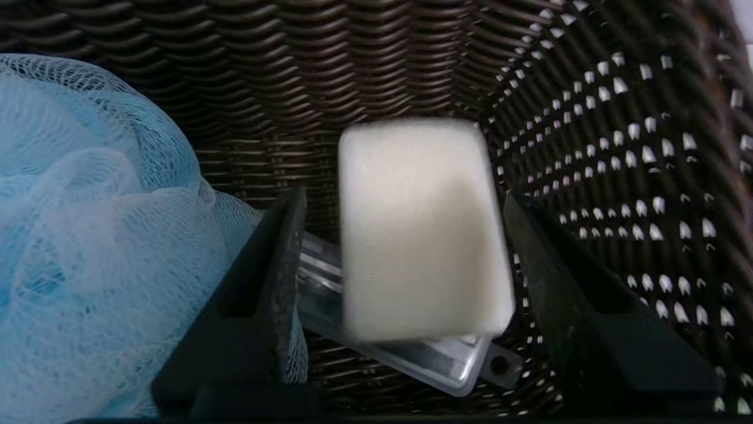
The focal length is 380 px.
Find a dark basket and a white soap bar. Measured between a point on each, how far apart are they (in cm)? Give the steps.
Dark basket: at (600, 84), depth ≈ 12.7 cm
White soap bar: at (427, 277), depth ≈ 14.9 cm
Difference across the image ≈ 8.9 cm
Depth difference = 14.9 - 12.7 = 2.2 cm
Total distance = √(difference across the image² + depth difference²) = √(8.9² + 2.2²) = 9.2 cm
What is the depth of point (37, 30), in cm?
11.8
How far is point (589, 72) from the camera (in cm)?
13.0
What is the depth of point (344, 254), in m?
0.154
